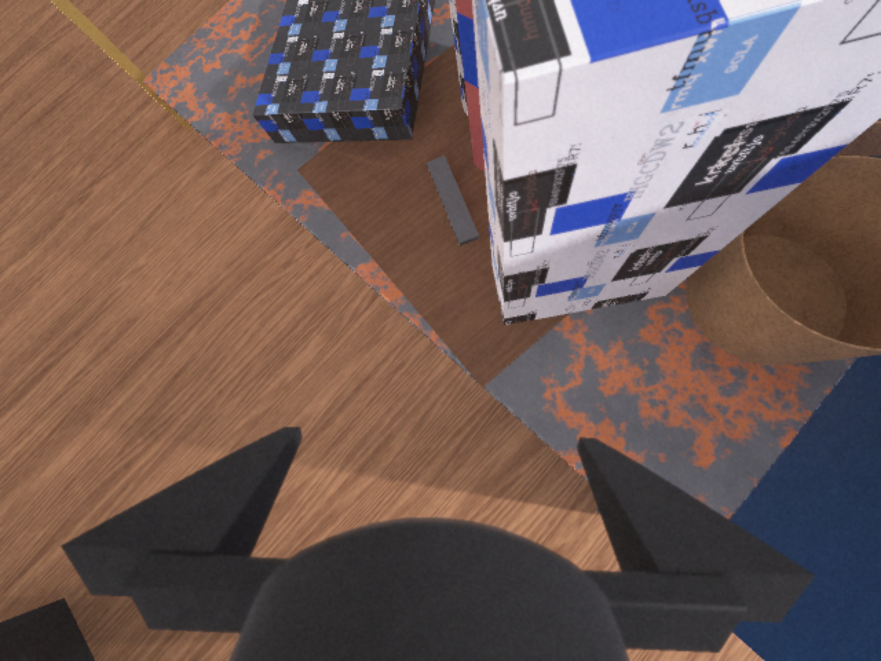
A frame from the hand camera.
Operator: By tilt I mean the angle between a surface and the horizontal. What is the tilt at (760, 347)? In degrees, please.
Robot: 85 degrees
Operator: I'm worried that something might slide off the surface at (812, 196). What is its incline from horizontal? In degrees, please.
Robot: 85 degrees
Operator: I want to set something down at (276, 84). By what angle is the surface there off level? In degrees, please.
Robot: 0 degrees
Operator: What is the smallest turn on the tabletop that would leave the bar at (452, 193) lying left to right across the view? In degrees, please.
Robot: 71 degrees
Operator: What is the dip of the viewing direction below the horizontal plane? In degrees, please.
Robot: 72 degrees
